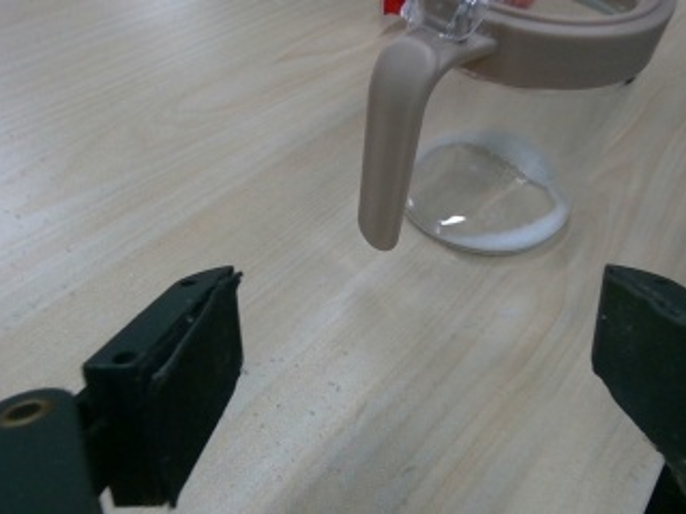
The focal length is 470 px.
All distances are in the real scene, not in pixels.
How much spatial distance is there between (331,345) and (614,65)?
122 millimetres

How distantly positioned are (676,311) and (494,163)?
0.555 ft

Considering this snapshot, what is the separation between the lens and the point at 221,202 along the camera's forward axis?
0.676 feet

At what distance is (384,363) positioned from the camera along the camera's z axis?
159mm

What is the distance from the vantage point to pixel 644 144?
0.23 m

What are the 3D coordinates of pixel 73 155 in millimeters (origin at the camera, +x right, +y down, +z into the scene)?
(-124, -47, 225)

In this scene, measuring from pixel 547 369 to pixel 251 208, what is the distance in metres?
0.13

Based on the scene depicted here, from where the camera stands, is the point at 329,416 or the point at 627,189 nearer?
the point at 329,416

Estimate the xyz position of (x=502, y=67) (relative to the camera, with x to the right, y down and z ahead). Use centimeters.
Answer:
(4.4, -5.2, 12.4)

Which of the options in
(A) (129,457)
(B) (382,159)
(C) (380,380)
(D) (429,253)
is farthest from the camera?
(D) (429,253)

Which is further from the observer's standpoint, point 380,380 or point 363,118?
point 363,118

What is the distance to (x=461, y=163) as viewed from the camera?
21.9 centimetres

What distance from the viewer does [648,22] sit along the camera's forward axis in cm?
11.6

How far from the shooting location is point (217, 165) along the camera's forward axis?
221mm

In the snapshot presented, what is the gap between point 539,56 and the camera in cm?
11.9

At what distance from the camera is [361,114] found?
24.7cm

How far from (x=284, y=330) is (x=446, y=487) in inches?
2.90

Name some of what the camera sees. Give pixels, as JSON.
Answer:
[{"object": "beige rim band", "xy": [582, 50]}]
